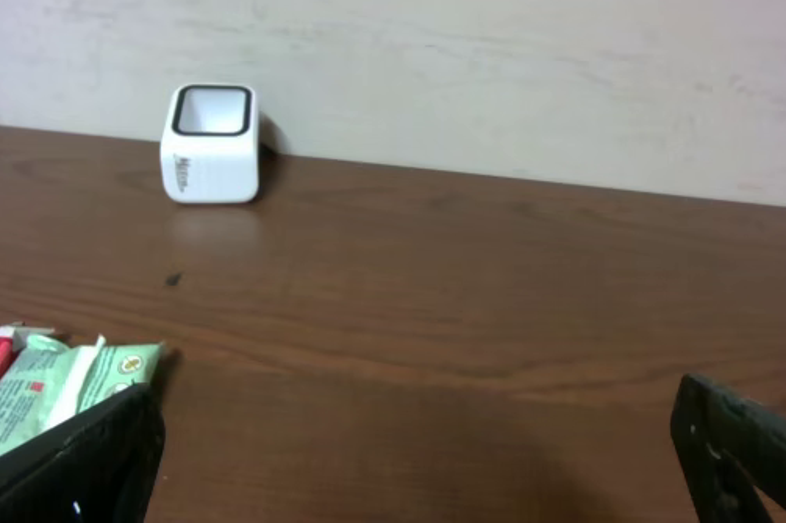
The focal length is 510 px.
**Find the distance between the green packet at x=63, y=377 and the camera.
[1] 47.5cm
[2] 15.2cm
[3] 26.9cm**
3

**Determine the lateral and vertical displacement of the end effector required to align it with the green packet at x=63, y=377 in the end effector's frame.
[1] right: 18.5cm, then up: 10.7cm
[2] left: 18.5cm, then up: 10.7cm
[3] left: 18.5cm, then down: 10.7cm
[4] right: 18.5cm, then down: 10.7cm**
3

